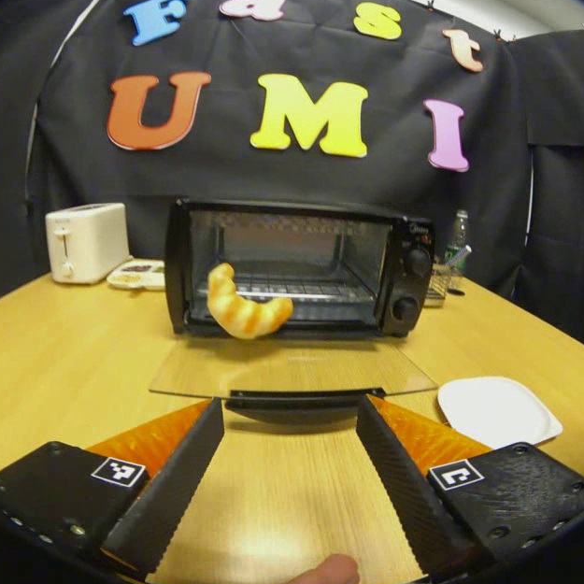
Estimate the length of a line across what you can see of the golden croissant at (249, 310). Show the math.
Physical size ≈ 9.5 cm
Endpoints: (207, 287), (279, 328)
Apparent size = √((279 − 207)² + (328 − 287)²) = 83 px
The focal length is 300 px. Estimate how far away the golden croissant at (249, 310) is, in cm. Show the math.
Distance from the camera = focal length × physical size ÷ apparent size = 300 × 9.5 ÷ 83 = 34.3 cm
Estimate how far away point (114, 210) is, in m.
0.538
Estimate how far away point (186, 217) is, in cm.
30.6
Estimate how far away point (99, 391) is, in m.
0.219
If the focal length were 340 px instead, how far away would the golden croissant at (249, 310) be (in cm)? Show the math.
Distance from the camera = focal length × physical size ÷ apparent size = 340 × 9.5 ÷ 83 = 38.9 cm
